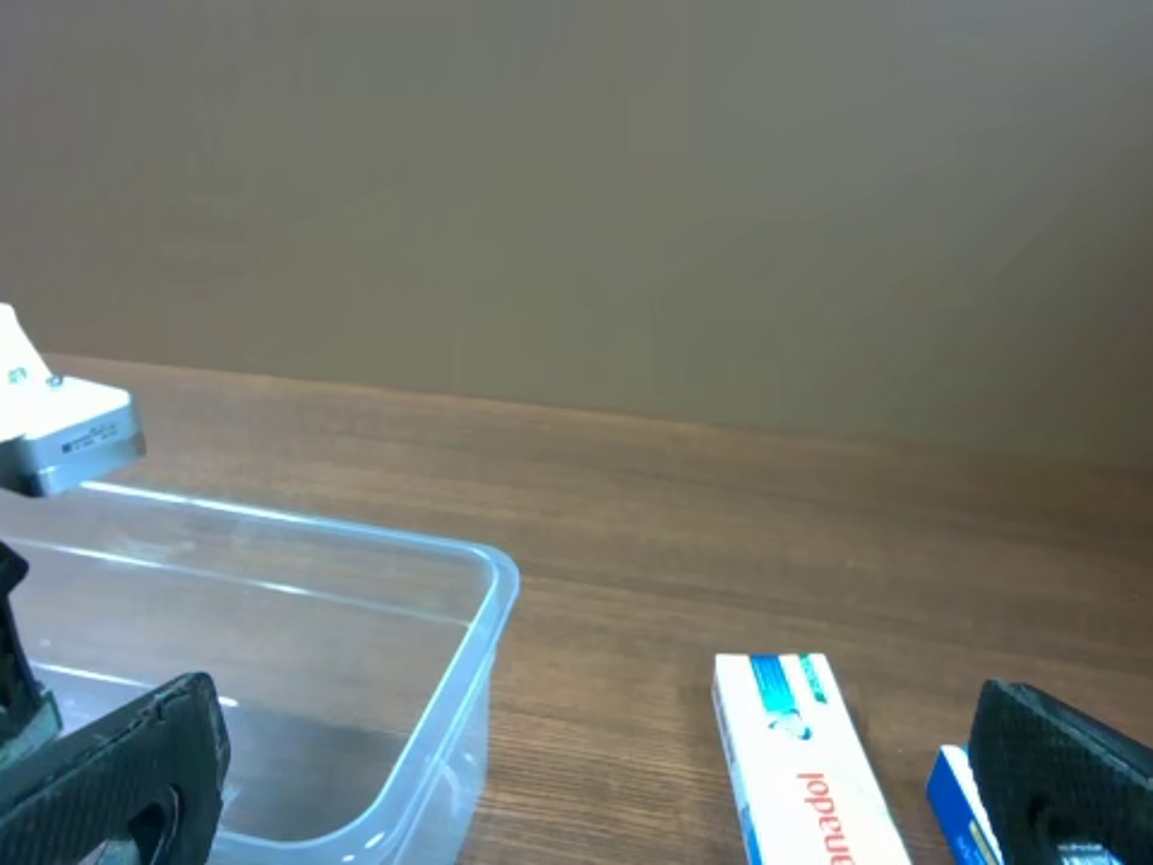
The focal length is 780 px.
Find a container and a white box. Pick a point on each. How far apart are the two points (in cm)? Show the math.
Container: at (267, 575), depth ≈ 29.9 cm
White box: at (810, 803), depth ≈ 28.5 cm
Gap across the image ≈ 22.1 cm
Depth gap = 29.9 - 28.5 = 1.4 cm
Distance = √(gap across the image² + depth gap²) = √(22.1² + 1.4²) = 22.1 cm
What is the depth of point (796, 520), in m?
0.512
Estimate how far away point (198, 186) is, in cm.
60.3
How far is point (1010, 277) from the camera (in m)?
0.557
